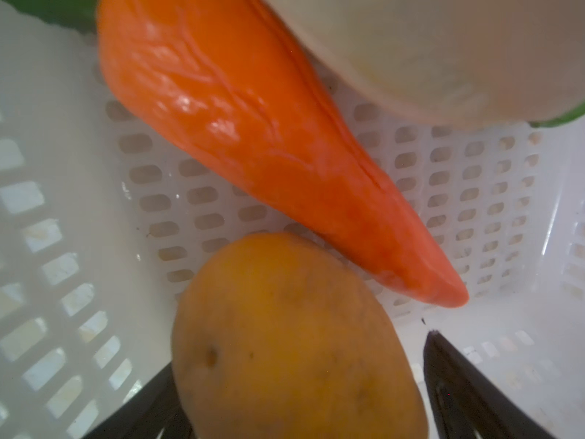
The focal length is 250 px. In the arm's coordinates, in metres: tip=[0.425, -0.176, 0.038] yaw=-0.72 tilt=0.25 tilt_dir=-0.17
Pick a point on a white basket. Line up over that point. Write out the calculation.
White basket: pixel (494, 190)
Going straight down, the gripper lands at: (302, 301)
Gap right in the image: about 0.094 m
Gap up in the image: about 0.047 m
Image right, in the arm's axes = (cos(yaw), sin(yaw)) = (cos(-0.72), sin(-0.72)) = (0.752, -0.659)
Image up, in the arm's axes = (-sin(yaw), cos(yaw)) = (0.659, 0.752)
Move = gap right * image right + gap up * image up = 0.094 * (0.752, -0.659) + 0.047 * (0.659, 0.752) = (0.102, -0.027) m
New position = tip + move = (0.425, -0.176) + (0.102, -0.027) = (0.527, -0.203) m
Distance to move = sqrt(0.102^2 + (-0.027)^2) = 0.106 m
Lined up already (within 0.02 m)? 0.106 >= 0.02, so no
